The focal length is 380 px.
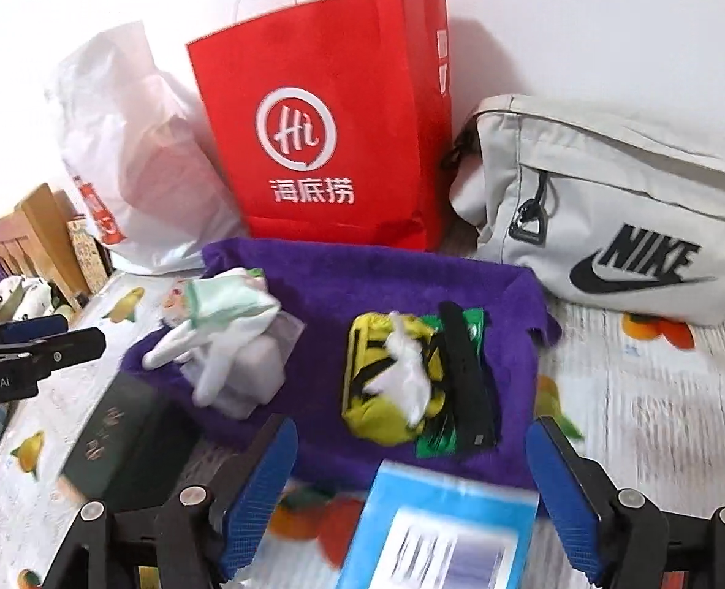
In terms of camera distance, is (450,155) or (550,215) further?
(450,155)

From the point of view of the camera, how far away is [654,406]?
0.751 feet

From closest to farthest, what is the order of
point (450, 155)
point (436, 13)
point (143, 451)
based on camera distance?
point (143, 451) < point (436, 13) < point (450, 155)

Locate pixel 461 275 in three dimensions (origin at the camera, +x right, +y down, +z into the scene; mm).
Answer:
(90, -18, 338)

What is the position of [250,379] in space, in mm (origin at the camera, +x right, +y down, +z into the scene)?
(-87, 63, 277)

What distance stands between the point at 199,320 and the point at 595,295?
337mm

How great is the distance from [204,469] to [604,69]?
533 mm

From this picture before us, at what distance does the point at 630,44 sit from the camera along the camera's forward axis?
9.83 inches

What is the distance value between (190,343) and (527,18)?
43.2 centimetres

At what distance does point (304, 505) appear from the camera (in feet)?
0.769

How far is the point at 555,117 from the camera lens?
0.812 feet

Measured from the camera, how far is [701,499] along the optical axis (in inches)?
6.31

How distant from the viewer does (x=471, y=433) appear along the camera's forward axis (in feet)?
0.779

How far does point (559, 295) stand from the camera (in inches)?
12.45

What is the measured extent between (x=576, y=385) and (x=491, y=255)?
142 mm

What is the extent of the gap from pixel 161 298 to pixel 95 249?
1.644 feet

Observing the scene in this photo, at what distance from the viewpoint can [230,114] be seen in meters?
0.338

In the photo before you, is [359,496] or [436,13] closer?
[359,496]

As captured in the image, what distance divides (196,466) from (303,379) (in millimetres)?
121

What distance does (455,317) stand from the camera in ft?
1.021

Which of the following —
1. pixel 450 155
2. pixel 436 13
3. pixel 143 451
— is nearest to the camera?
pixel 143 451

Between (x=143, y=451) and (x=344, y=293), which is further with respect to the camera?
(x=344, y=293)

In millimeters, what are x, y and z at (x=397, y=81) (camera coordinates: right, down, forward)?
(22, -169, 265)
